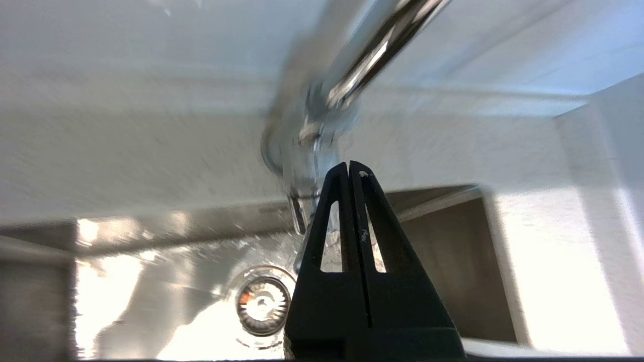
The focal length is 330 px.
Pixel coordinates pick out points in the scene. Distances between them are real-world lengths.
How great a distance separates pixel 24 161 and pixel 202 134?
0.438 ft

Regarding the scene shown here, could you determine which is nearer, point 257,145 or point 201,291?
point 257,145

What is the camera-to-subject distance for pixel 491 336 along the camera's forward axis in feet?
1.340

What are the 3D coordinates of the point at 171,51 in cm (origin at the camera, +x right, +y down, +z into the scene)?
(-11.4, -10.1, 24.7)

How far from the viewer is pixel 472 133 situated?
41.7 centimetres

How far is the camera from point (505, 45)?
317 millimetres

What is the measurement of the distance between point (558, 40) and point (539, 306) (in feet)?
0.985

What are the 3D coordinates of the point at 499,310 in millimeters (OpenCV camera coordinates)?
(216, 154, 399)

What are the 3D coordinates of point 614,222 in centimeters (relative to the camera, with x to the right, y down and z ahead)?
(37.8, 4.9, 42.1)

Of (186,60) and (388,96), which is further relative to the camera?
(388,96)

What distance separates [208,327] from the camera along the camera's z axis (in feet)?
1.546

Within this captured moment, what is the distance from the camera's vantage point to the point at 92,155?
0.890 ft

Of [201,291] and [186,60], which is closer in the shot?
[186,60]

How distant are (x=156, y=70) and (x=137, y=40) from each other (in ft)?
0.115

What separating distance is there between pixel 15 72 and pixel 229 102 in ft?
0.502

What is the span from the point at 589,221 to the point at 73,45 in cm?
60.2

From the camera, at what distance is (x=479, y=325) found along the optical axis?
1.400 ft

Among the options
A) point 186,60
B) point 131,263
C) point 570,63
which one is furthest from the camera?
point 131,263

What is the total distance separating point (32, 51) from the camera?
0.732 feet

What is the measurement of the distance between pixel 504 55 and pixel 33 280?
530 millimetres

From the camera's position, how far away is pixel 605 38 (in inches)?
12.93

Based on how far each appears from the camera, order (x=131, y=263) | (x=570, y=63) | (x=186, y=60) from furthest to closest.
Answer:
(x=131, y=263) → (x=570, y=63) → (x=186, y=60)

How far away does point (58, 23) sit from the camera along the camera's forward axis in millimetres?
206
